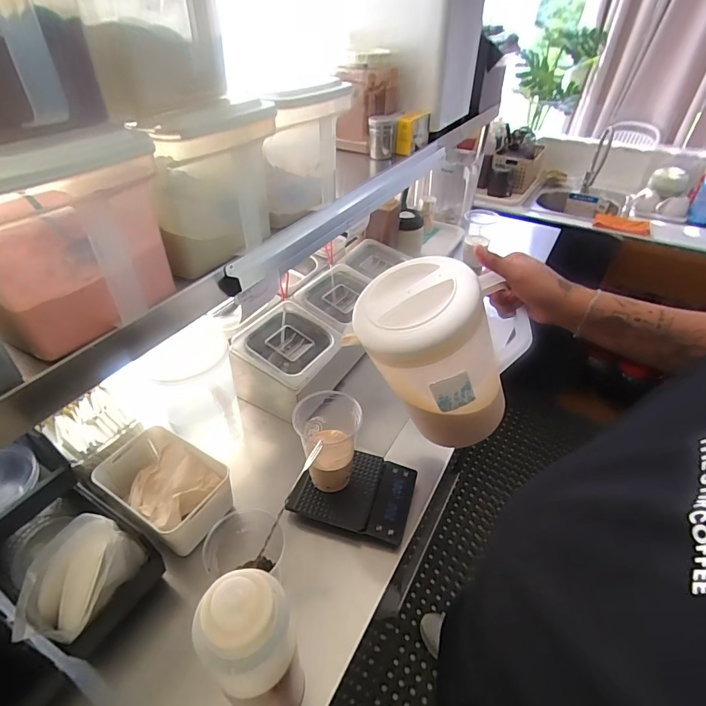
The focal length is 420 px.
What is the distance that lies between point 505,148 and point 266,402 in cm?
153.3

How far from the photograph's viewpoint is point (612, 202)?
162.6 centimetres

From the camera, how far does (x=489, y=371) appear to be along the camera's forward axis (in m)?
0.539

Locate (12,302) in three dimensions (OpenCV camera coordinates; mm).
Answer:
(-284, -42, 350)

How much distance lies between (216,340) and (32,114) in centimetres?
40.3

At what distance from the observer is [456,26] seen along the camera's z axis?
992 mm

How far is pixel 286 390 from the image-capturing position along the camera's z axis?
747 millimetres

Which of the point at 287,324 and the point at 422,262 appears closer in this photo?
the point at 422,262

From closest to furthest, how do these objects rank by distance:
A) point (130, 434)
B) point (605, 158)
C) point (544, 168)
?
1. point (130, 434)
2. point (605, 158)
3. point (544, 168)

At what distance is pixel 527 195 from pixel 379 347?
152.1 cm

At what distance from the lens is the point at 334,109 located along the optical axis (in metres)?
0.559

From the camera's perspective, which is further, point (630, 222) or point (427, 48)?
point (630, 222)

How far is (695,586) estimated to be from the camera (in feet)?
0.654

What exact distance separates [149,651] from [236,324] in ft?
1.711

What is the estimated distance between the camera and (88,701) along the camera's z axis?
0.521m

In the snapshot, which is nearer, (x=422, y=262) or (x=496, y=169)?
(x=422, y=262)

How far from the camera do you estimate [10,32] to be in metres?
0.274

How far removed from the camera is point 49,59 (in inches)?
11.86

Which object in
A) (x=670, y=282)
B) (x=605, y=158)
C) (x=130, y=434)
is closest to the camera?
(x=130, y=434)

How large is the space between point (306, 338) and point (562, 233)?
0.994m

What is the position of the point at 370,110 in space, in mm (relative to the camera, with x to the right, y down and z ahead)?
(38, -516, 894)

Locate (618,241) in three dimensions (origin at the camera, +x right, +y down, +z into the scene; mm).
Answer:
(873, -366, 1382)

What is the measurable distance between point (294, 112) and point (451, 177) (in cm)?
95.4
